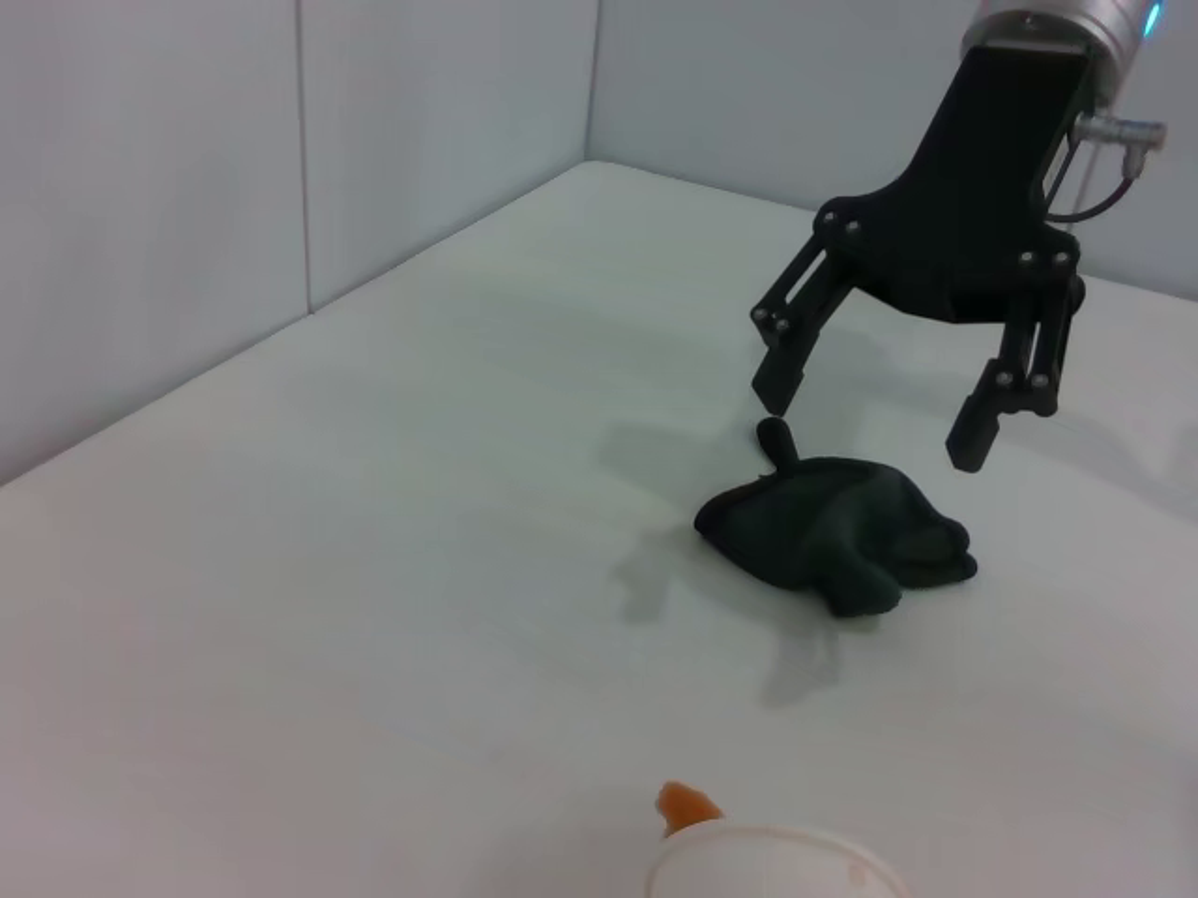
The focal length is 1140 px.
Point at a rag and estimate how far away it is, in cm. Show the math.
Pixel: (833, 534)
Opposite edges: (743, 484), (951, 583)
Size in pixels = √((951 − 743)² + (583 − 484)²) = 230 px
Physical size ≈ 10.1 cm
Depth = focal length × physical size ÷ size in pixels = 1140 × 10.1 ÷ 230 = 50.1 cm
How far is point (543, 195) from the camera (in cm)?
87.6
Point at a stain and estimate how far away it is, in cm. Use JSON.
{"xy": [687, 807], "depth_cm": 39.3}
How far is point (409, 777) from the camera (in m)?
0.391
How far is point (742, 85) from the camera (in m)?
0.882
